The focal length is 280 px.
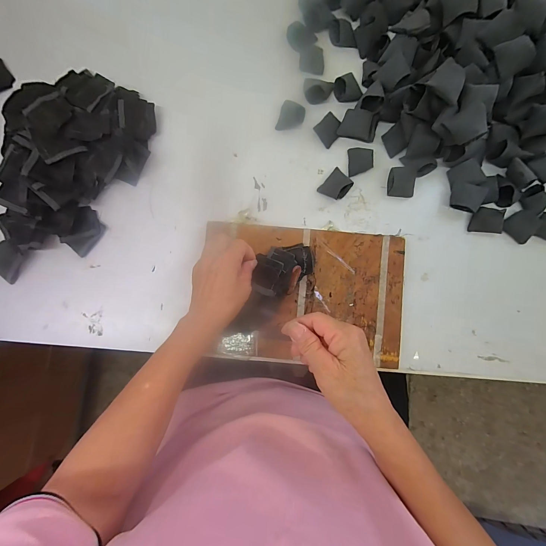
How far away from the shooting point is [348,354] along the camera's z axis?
23.8 cm

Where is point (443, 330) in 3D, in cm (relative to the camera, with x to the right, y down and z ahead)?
(23.5, 7.9, 39.0)

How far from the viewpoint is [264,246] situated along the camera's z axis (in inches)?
15.20

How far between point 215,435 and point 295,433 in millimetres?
89

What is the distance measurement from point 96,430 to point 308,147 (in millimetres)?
427

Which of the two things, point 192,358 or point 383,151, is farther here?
point 383,151

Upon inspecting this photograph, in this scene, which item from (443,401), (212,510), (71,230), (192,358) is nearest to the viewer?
(212,510)

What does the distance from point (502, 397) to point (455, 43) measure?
48.70 inches

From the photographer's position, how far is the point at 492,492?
1095 millimetres

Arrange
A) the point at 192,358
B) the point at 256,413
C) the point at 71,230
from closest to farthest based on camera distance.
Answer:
the point at 192,358 < the point at 256,413 < the point at 71,230

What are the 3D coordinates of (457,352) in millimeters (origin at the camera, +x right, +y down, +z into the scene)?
(253, 108, 388)

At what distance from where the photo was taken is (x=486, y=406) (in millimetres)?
1095

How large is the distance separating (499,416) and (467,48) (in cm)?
126.9

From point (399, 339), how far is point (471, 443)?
109.4 cm

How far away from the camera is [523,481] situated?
1084 mm

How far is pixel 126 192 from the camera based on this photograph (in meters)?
0.404

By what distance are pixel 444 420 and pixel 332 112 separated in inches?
47.73

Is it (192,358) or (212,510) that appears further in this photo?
(192,358)

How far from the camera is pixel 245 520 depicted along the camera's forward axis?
0.211m

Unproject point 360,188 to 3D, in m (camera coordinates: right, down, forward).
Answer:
(0.126, -0.122, 0.408)

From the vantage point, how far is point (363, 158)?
1.318ft

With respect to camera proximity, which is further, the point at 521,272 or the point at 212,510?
the point at 521,272

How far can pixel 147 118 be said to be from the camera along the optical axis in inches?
15.95
